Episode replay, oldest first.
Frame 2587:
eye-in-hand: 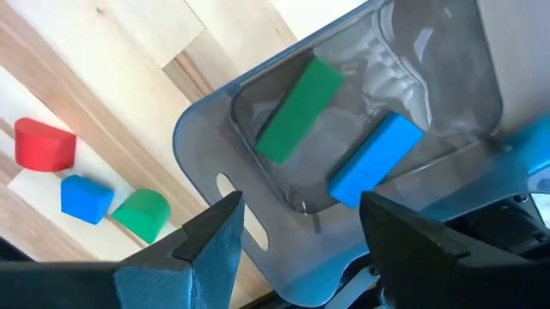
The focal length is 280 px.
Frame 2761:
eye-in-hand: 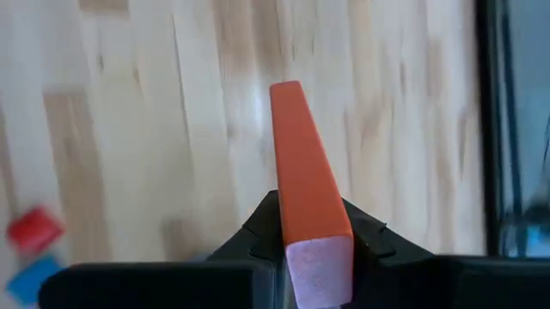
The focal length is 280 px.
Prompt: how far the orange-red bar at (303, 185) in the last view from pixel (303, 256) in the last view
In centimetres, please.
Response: My estimate is 2 centimetres.

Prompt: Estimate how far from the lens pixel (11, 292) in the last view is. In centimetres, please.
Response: 26 centimetres.

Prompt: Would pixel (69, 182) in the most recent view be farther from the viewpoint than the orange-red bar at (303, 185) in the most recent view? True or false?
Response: true

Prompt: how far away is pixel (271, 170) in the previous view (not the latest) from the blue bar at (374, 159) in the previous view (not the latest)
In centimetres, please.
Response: Around 8 centimetres.

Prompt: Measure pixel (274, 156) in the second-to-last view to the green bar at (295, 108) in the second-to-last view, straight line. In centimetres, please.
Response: About 4 centimetres, straight-line.

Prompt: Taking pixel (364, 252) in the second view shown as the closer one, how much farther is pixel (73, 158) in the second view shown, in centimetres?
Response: I'd say 21 centimetres.

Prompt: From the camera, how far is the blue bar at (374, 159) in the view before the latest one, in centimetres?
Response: The camera is 20 centimetres from the blue bar at (374, 159) in the view before the latest one.

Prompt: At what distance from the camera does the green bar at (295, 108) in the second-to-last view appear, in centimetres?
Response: It's roughly 18 centimetres from the lens.

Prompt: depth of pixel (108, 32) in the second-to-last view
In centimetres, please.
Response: It's about 19 centimetres away.

